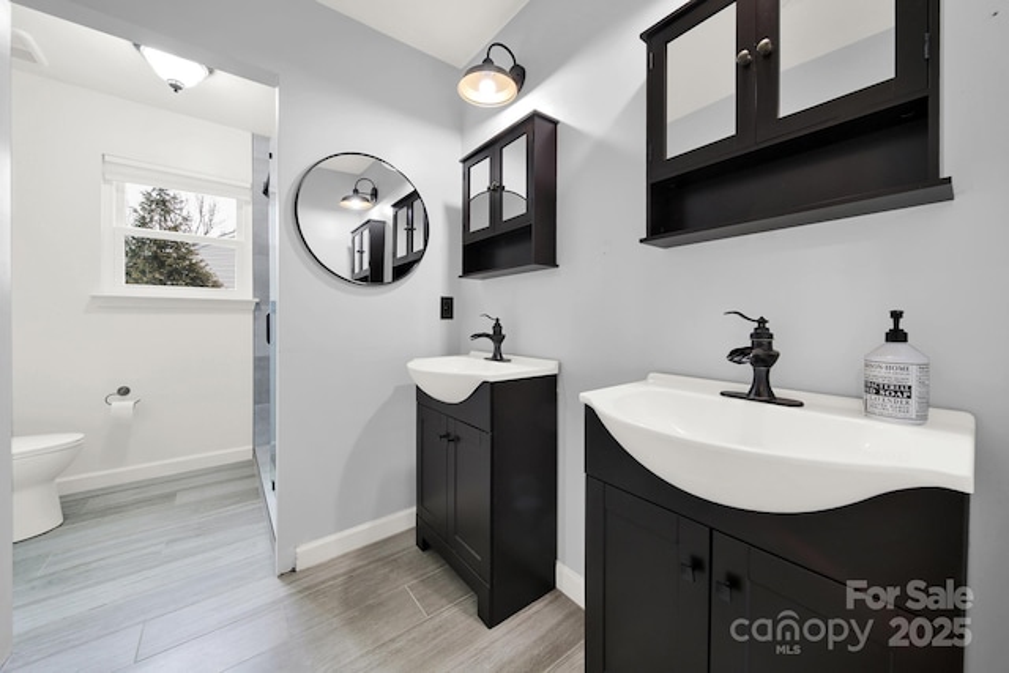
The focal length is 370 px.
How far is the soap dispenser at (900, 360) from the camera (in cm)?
71.7
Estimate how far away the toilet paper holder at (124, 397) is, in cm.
245.5
